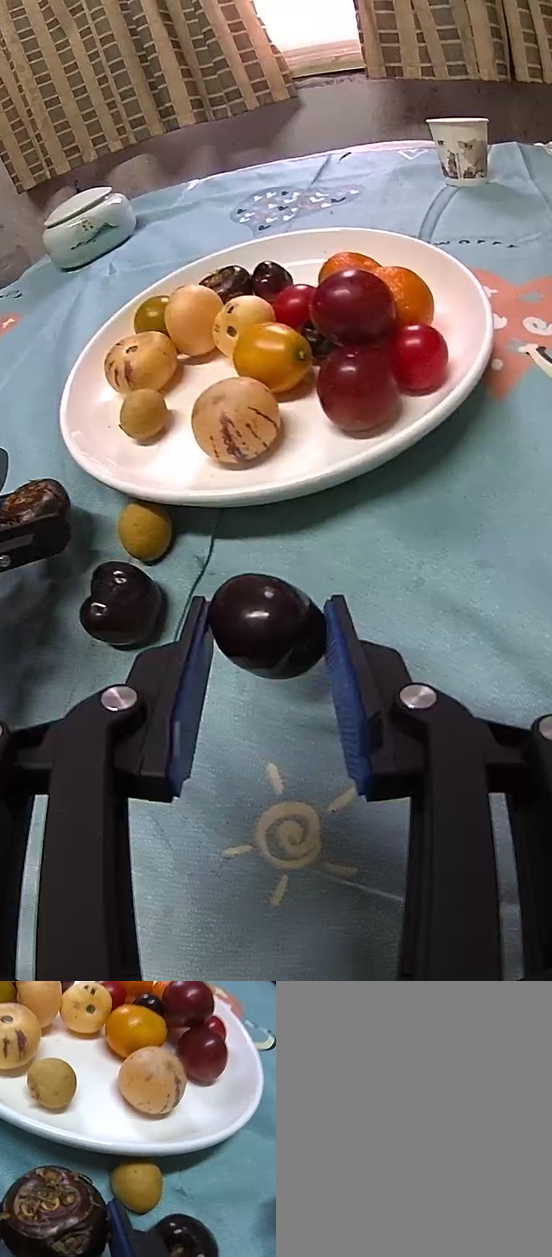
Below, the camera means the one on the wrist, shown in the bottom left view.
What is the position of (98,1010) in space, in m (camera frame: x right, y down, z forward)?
(-0.025, -0.075, 0.213)

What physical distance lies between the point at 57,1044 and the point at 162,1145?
11.4 centimetres

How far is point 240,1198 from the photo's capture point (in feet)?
0.629

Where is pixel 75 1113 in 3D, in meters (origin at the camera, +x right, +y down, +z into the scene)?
(-0.036, -0.003, 0.181)

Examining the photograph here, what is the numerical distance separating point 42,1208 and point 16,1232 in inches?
0.49

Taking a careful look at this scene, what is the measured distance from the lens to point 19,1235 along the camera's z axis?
0.319 ft

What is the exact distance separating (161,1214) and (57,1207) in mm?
77

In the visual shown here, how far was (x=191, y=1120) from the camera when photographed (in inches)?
8.20

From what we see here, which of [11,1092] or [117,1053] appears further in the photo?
[117,1053]

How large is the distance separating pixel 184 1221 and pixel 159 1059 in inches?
3.54

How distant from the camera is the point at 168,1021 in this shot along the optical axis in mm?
236

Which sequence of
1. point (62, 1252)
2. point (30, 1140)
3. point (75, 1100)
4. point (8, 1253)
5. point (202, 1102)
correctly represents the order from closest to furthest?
point (62, 1252), point (8, 1253), point (30, 1140), point (75, 1100), point (202, 1102)

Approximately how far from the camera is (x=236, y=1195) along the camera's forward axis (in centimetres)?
19.2

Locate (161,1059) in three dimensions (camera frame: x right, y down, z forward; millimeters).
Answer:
(15, -34, 183)

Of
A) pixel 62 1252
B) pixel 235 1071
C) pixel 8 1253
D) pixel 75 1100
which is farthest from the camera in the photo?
pixel 235 1071

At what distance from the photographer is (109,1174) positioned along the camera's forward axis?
0.560ft

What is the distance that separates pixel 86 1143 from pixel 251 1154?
132 mm

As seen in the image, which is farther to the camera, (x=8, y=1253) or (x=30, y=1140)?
(x=30, y=1140)

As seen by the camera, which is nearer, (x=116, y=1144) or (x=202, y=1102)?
(x=116, y=1144)

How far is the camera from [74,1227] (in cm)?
10.1

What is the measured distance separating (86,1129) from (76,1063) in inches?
2.18

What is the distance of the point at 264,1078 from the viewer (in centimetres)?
29.0

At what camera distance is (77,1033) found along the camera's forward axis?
0.231m
